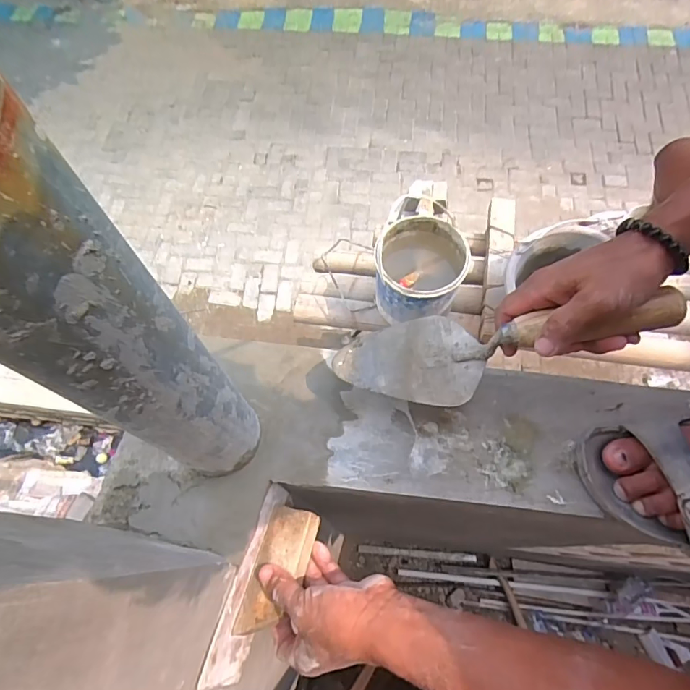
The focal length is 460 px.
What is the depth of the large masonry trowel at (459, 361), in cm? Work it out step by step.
Edges: (330, 361), (685, 317)
Real span: about 30.6 cm
Span in pixels = sqrt((685 - 330)^2 + (361 - 317)^2) = 358 px
Distance = focal length * real span / span in pixels = 460 * 30.6 / 358 = 39.3 cm
